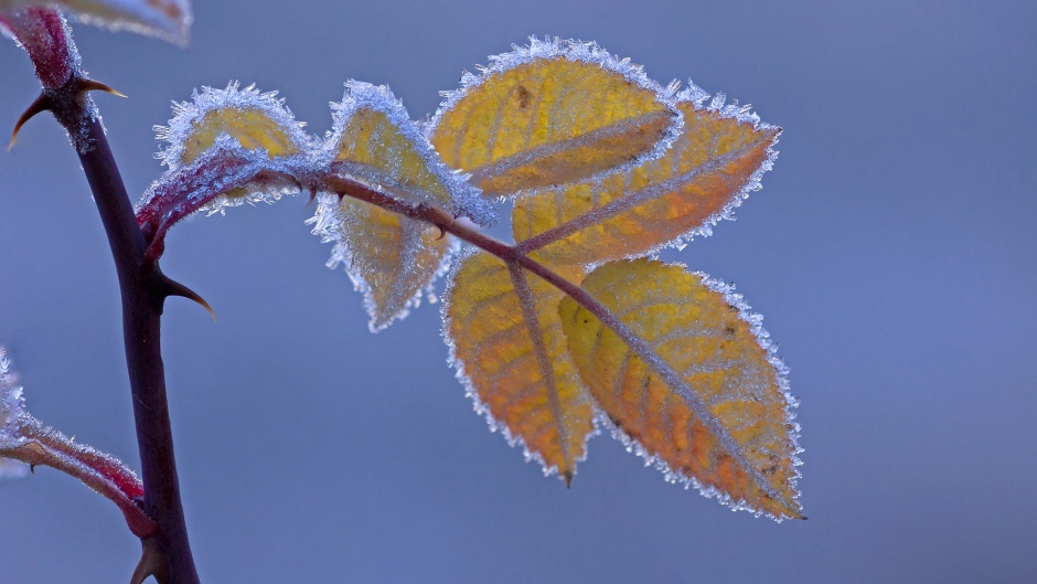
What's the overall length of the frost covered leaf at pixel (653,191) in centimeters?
3.1
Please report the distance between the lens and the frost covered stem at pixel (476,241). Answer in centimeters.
14.7
